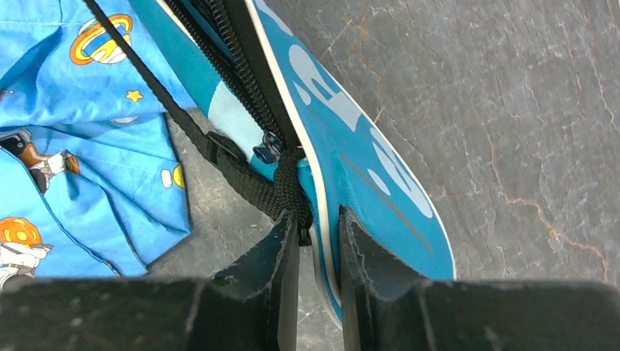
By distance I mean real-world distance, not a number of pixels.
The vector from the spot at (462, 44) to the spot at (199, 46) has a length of 0.31m.
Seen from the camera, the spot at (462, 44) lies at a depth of 0.36m.
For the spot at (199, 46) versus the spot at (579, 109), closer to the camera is the spot at (199, 46).
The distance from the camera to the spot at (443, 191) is 0.37m.
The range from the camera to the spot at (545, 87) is 0.37m.
